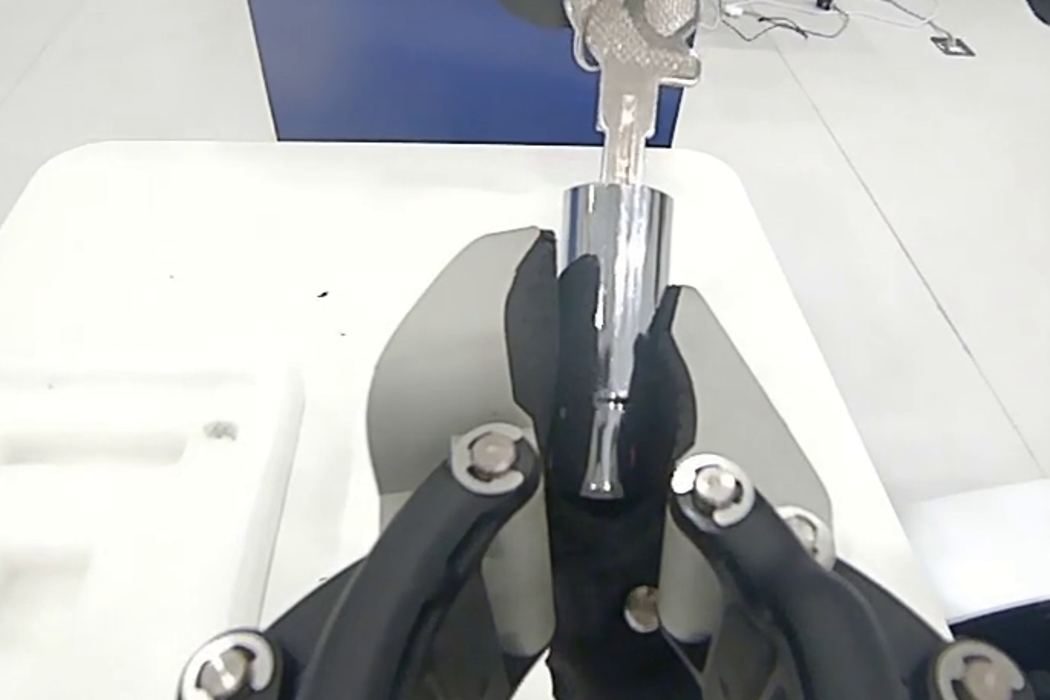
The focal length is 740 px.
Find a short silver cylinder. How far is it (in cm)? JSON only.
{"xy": [617, 222], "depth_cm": 12.0}
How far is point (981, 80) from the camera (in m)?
2.344
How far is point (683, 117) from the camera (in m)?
1.968
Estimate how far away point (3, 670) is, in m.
0.302
